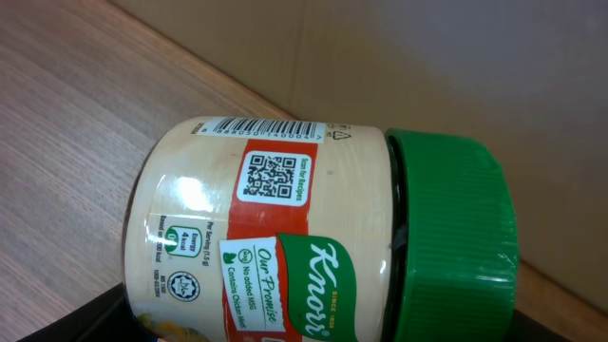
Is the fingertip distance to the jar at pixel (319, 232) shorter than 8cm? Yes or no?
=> Yes.
